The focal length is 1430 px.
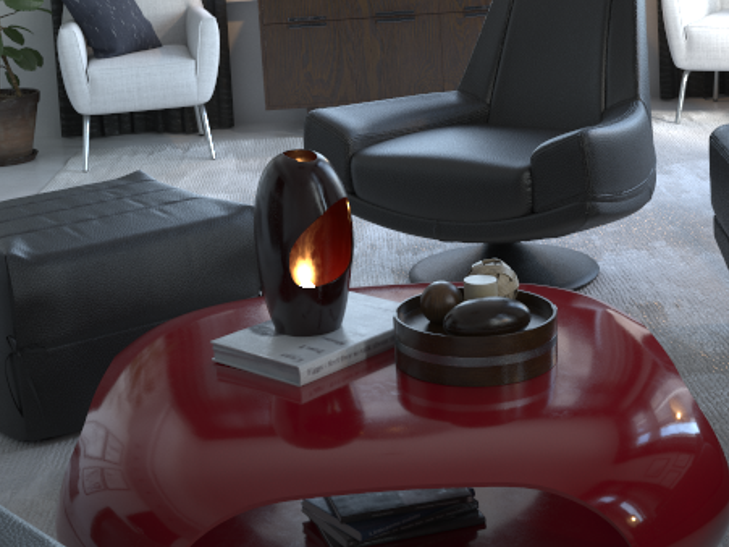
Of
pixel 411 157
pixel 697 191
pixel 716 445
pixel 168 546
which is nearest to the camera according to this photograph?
pixel 168 546

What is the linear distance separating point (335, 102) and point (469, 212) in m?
2.33

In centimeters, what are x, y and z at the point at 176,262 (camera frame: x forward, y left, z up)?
(284, 37, 2)

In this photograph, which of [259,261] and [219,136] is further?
[219,136]

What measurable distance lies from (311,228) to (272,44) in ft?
10.8

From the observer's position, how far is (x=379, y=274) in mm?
3717

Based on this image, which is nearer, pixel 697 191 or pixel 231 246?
pixel 231 246

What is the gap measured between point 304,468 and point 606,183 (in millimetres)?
1468

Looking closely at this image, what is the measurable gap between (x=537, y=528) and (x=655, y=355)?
0.32 m

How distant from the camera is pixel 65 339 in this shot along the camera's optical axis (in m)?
2.73

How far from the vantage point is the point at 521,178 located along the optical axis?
126 inches

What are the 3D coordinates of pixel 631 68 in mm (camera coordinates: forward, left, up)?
(3574, -671, 512)

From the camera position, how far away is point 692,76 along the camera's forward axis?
592 centimetres

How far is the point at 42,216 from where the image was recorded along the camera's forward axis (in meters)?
2.95

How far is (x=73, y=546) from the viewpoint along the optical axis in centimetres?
197

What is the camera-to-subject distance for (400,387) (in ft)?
6.83

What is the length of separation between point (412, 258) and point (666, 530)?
2.02m

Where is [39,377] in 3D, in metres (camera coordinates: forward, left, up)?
(2.74, 0.61, -0.19)

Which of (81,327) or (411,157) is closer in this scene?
(81,327)

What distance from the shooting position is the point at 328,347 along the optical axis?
7.13 feet

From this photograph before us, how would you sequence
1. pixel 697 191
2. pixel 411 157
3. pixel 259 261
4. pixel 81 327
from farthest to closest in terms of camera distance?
1. pixel 697 191
2. pixel 411 157
3. pixel 81 327
4. pixel 259 261

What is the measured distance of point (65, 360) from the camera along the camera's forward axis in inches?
108

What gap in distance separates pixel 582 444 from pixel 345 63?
375 centimetres
